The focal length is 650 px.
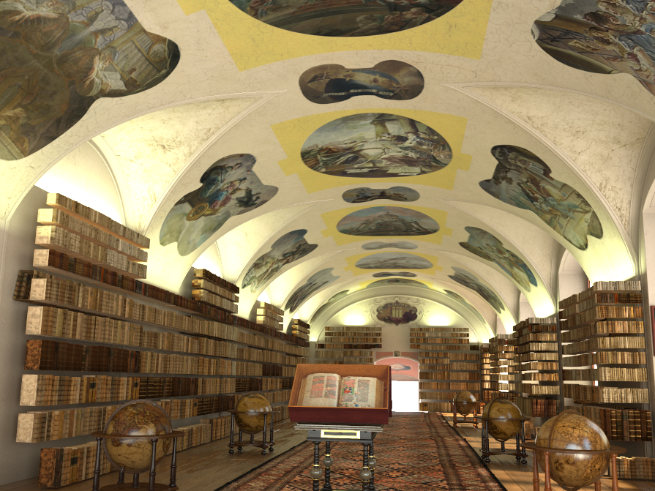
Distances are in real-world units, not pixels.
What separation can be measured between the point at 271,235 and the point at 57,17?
13.5 metres

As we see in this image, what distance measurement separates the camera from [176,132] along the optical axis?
44.6 feet

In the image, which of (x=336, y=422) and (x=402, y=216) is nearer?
(x=336, y=422)

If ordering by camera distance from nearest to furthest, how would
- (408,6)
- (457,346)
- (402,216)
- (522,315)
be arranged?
1. (408,6)
2. (402,216)
3. (522,315)
4. (457,346)

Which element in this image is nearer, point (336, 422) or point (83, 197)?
point (336, 422)

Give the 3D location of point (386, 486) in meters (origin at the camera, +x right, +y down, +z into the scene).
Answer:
(0.98, 4.01, 10.73)

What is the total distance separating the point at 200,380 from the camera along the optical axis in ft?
59.4

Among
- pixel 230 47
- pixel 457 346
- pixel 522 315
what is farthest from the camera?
pixel 457 346

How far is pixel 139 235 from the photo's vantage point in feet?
46.2

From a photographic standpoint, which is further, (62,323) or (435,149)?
(435,149)

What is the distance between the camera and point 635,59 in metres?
9.17

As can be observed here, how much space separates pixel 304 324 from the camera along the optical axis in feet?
117

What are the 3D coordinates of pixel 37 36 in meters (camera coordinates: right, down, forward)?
(-3.90, -2.81, 8.76)

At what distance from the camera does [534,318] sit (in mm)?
20855

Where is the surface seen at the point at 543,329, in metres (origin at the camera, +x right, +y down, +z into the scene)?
(6.89, 2.69, 20.72)

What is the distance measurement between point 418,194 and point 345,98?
7137 millimetres

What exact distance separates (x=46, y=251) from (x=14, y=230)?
64cm

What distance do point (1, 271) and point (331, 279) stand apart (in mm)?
23752

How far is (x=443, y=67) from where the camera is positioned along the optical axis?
1182cm

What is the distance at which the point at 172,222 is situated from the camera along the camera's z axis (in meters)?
15.8

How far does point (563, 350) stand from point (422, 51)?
887 centimetres

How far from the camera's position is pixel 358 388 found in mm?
8281

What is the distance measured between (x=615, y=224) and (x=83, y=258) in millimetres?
10717
